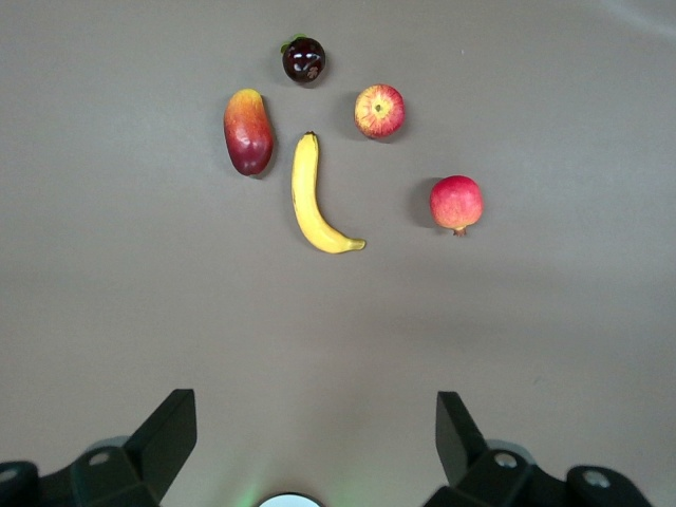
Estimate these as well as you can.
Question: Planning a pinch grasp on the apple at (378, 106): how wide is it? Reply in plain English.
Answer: About 6.8 centimetres across.

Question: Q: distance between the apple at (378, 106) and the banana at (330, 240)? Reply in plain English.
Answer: About 20.4 centimetres.

